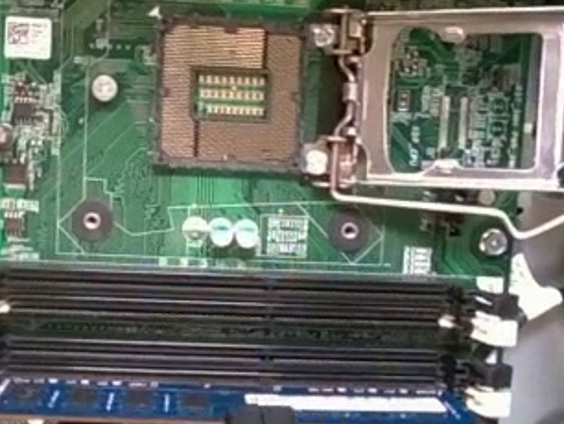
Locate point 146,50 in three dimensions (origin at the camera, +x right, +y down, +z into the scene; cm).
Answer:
(-3.9, -4.6, 20.5)

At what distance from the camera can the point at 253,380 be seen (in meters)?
0.21

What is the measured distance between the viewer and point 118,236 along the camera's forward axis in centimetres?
20.8

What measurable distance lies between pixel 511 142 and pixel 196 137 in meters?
0.09

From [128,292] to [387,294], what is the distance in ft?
0.25

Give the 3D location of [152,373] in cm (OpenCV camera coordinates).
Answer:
(-3.8, 4.7, 20.8)

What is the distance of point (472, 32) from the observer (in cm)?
20.1

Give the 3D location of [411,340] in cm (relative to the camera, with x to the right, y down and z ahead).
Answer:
(3.8, 3.8, 22.0)

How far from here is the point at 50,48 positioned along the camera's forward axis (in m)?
0.20

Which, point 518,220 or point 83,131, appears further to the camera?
point 518,220

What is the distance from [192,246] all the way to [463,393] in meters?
0.09

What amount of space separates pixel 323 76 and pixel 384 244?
0.171 feet

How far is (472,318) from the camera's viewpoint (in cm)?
21.2

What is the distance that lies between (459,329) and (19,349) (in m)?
0.13

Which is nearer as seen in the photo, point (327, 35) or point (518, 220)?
point (327, 35)

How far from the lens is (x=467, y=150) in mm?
219

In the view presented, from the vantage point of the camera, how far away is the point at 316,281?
0.21 m

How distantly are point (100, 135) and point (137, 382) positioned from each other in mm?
72

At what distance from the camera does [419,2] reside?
213 millimetres

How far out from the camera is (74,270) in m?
0.20
